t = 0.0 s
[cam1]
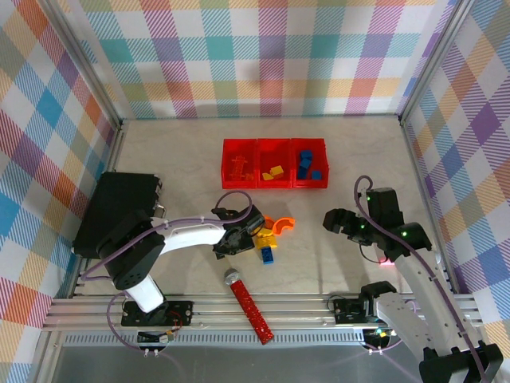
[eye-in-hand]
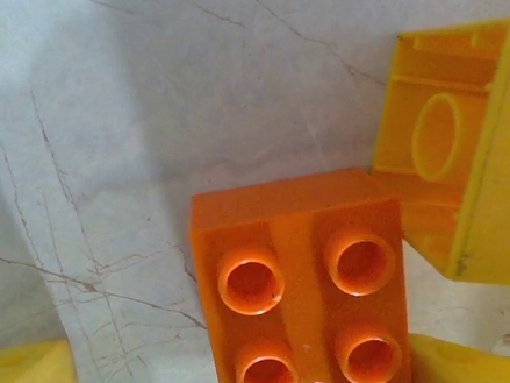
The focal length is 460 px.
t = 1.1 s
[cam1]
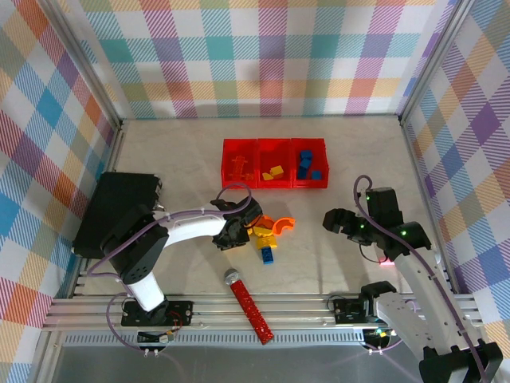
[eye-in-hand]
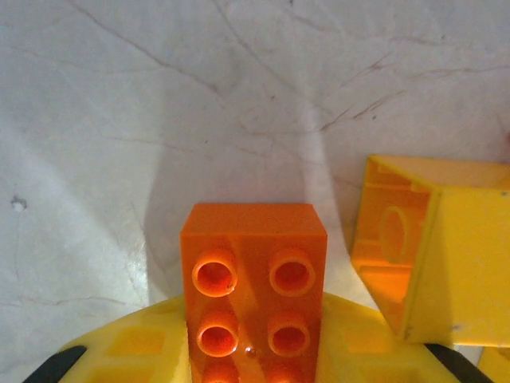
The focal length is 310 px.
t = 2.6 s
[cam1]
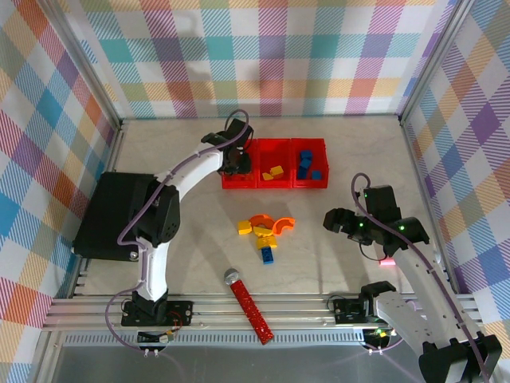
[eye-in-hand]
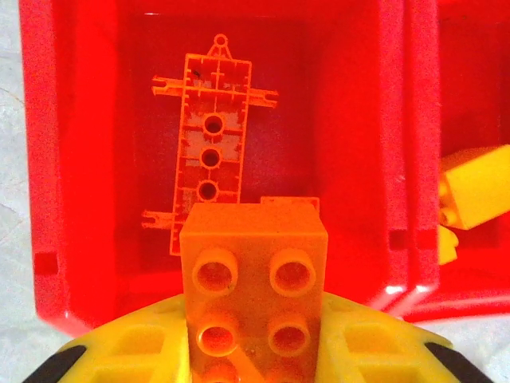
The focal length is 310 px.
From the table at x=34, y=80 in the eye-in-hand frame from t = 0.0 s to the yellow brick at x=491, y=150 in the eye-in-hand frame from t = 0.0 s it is 7.0 cm.
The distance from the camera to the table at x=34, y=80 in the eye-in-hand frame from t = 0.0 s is 7.5 cm.
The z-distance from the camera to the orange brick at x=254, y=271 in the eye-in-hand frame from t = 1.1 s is 6.9 cm.
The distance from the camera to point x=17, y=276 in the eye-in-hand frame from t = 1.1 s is 9.1 cm.
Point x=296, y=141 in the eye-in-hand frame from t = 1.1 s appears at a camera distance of 8.0 cm.
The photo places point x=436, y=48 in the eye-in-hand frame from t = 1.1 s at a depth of 7.4 cm.
